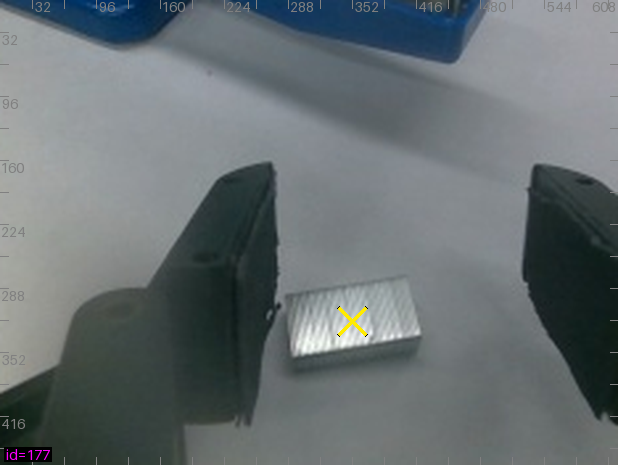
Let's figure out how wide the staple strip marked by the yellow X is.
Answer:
Roughly 1.4 centimetres
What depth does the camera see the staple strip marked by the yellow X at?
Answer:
Roughly 10.8 centimetres
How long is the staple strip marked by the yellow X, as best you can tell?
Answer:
Roughly 2.5 centimetres
